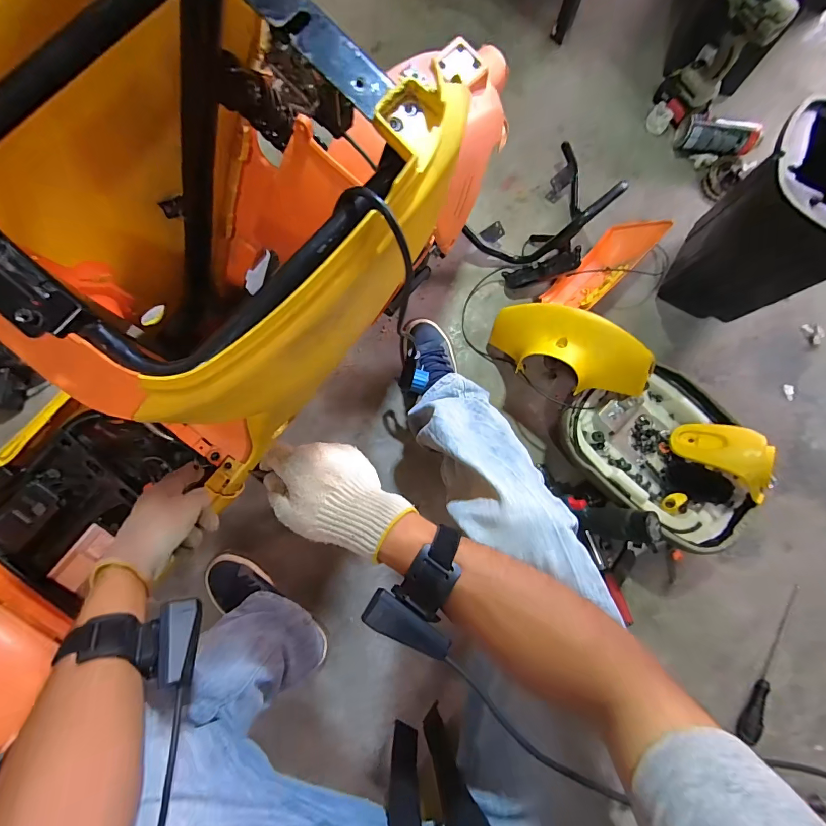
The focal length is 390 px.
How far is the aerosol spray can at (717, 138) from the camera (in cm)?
90.2
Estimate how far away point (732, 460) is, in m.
0.665
